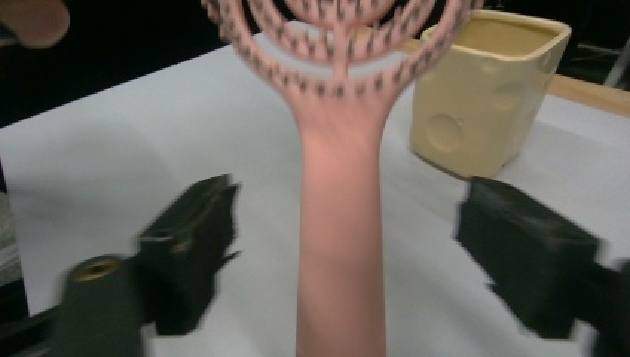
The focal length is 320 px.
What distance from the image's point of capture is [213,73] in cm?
48.0

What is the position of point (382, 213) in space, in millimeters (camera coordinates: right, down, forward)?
(54, 28, 257)

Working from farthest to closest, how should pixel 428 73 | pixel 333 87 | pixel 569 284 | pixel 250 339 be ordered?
pixel 428 73
pixel 250 339
pixel 333 87
pixel 569 284

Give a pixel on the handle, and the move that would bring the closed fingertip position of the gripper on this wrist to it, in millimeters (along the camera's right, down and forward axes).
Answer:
[342, 223], offset (-1, 7, -17)

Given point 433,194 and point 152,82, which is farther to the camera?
point 152,82

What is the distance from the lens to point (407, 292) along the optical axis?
0.21 meters

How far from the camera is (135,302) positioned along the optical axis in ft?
0.18

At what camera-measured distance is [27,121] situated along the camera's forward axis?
1.410 feet

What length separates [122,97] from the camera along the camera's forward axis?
1.482 ft

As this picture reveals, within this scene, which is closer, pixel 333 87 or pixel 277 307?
pixel 333 87

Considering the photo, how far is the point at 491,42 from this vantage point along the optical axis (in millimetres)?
269

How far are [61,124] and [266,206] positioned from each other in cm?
33.3

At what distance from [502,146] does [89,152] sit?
412 mm

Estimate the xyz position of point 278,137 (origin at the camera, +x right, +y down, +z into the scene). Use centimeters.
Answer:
(-3.8, -4.3, 34.6)

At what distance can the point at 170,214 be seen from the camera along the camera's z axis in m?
0.07

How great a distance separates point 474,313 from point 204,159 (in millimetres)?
270

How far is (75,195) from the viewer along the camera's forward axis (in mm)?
309

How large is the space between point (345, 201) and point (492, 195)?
1.51 inches
